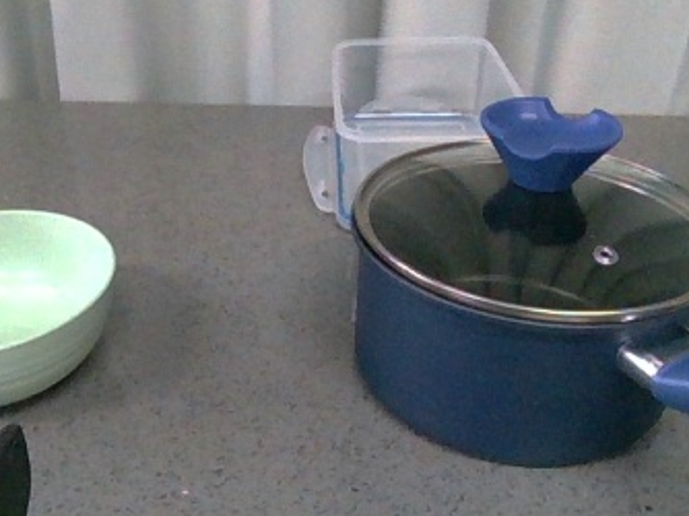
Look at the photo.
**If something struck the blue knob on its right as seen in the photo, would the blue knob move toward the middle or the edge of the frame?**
The middle

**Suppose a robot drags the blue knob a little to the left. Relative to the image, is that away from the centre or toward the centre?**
Toward the centre

